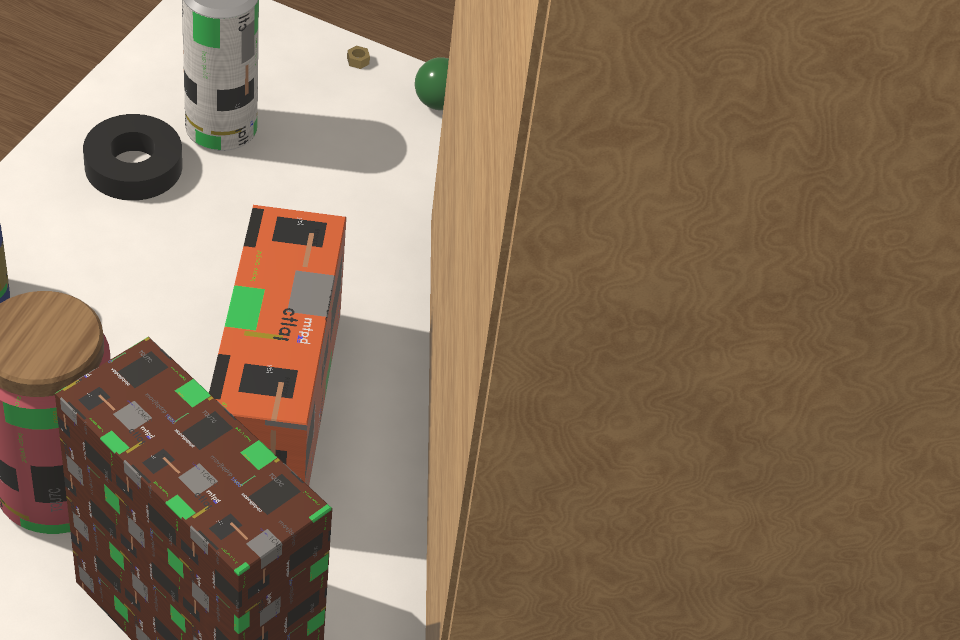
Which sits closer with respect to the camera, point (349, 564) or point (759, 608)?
point (759, 608)

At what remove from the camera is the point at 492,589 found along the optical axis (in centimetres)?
95.6

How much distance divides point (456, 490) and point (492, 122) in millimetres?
199

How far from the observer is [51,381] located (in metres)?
1.06

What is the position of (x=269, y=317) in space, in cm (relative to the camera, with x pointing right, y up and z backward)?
(-13.0, 0.2, -117.0)

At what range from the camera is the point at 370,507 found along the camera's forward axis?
3.944 feet

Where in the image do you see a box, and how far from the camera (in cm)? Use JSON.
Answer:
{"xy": [186, 510], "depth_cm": 96.7}

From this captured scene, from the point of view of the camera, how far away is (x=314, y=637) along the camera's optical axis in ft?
3.48

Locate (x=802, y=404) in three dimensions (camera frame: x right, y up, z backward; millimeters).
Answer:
(143, -38, -845)

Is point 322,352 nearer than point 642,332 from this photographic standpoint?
No

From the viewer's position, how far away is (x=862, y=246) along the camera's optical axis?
2.521 ft

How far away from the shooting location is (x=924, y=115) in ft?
2.35

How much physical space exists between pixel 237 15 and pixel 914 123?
685 mm

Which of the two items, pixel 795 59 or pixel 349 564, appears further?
pixel 349 564

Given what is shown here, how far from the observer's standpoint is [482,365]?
83.6cm

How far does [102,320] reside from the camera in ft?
4.21

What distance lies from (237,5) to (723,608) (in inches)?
22.52

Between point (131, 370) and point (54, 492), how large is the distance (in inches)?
5.68
